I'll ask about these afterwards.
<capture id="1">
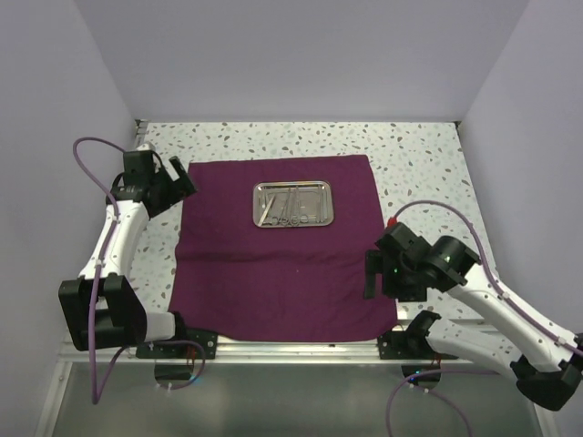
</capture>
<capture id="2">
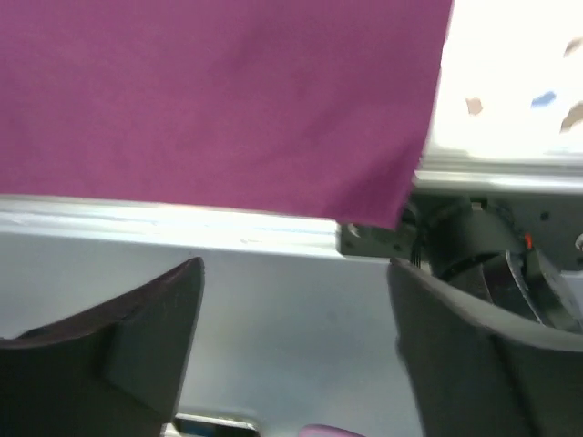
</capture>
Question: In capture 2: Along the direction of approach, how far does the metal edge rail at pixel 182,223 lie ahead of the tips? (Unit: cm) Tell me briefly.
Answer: Approx. 13.6 cm.

